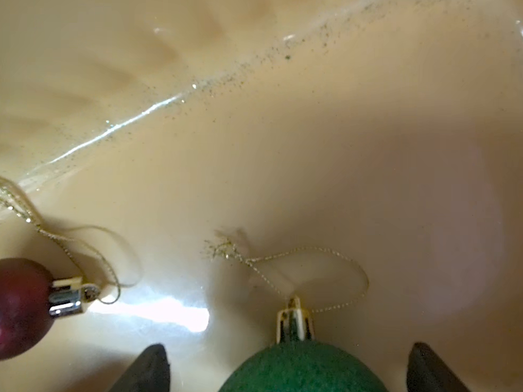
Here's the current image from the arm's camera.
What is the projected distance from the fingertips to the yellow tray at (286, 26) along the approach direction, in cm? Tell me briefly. About 5.4 cm along the axis.
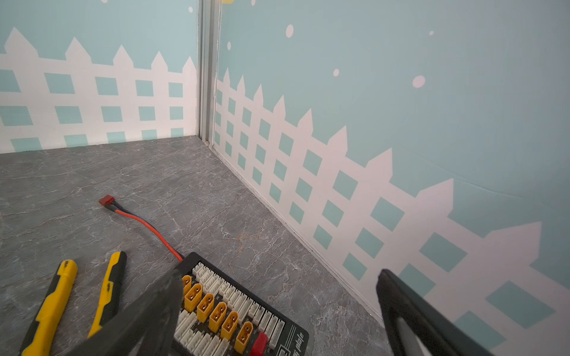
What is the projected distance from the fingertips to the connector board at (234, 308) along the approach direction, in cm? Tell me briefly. About 5.2 cm along the axis.
